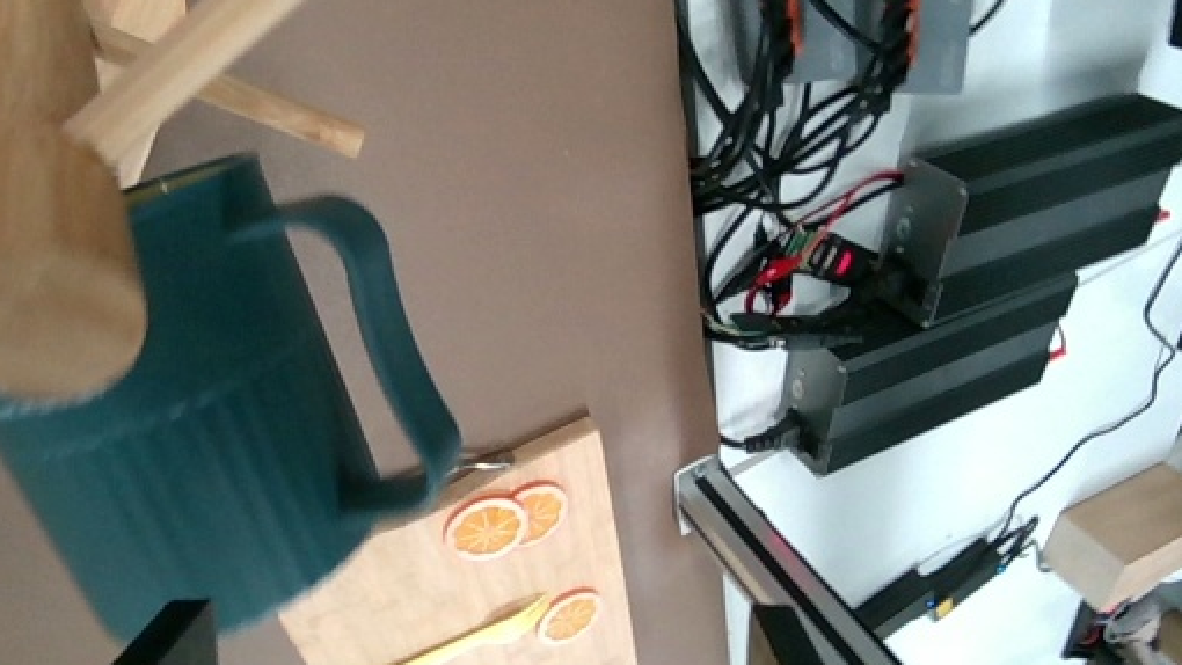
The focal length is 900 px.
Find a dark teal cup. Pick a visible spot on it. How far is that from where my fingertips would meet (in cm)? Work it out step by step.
Where the fingertips would meet: pixel (481, 655), depth ≈ 16.4 cm
Dark teal cup: pixel (219, 480), depth ≈ 19.3 cm
Forward = object depth − fingertip depth = 19.3 − 16.4 = 2.9 cm
Right of the fingertips ≈ -5.8 cm
Down from the fingertips ≈ -2.7 cm
Distance = √(forward² + right² + down²) = √(2.9² + (-5.8)² + (-2.7)²) = 7.0 cm
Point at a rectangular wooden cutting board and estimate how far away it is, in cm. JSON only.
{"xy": [404, 594], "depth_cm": 60.9}
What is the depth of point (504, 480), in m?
0.59
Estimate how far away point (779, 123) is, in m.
0.56
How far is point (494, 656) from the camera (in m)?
0.70
